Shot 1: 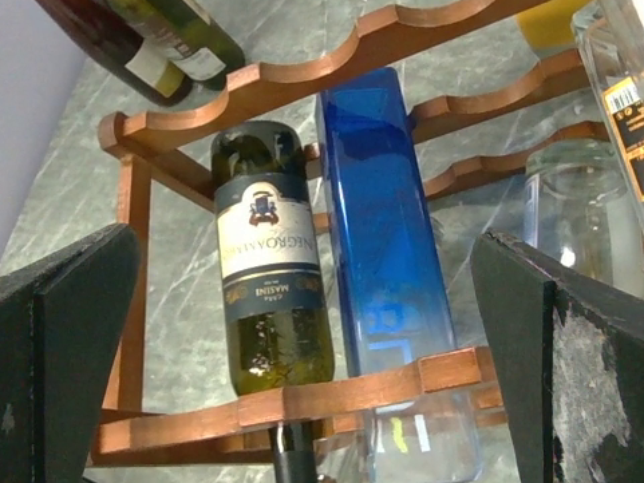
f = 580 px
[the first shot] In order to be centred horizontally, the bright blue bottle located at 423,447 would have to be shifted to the left.
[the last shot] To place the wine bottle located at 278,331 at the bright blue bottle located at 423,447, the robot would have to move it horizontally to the right in the image.
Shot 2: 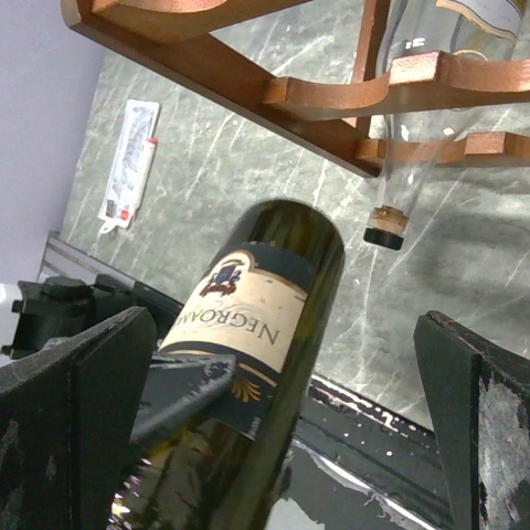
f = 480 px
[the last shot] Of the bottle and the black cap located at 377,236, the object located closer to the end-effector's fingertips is the bottle.
